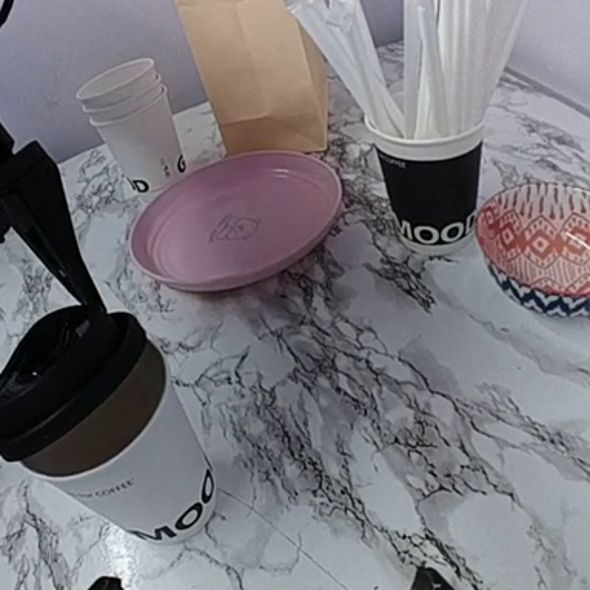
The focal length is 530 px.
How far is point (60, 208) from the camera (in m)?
0.21
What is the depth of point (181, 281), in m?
0.42
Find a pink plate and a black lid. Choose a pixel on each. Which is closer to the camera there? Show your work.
Pink plate: at (245, 216), depth ~ 49.4 cm
Black lid: at (74, 358), depth ~ 20.4 cm
Depths: 20.4 < 49.4
Closer: black lid
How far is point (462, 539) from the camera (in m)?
0.25
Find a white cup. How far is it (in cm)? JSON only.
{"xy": [142, 139], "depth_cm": 51.6}
